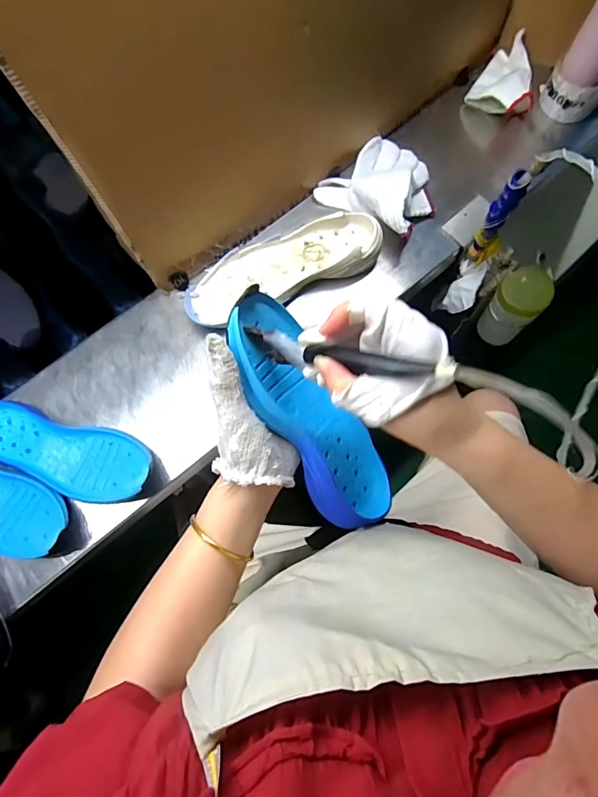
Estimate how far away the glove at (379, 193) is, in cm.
64.8
